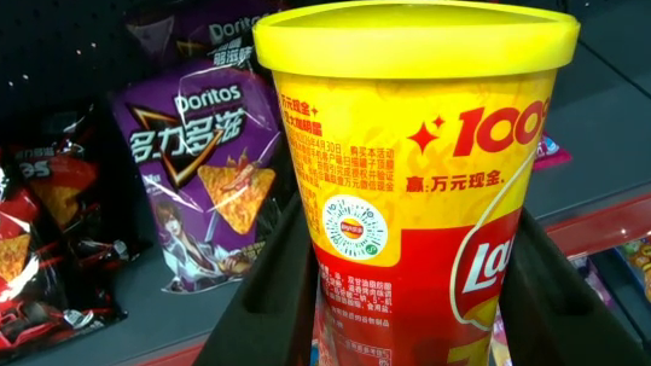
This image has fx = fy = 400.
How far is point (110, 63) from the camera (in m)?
0.495
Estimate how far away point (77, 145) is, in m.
0.505
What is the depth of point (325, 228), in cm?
8.5
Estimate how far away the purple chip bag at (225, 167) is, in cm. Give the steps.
Physical size ≈ 13.0 cm
Endpoints: (146, 190), (271, 154)
Size in the image = √((271 - 146)² + (190 - 154)²) = 130 px
Depth = focal length × physical size / size in the image = 400 × 13.0 / 130 = 40.0 cm
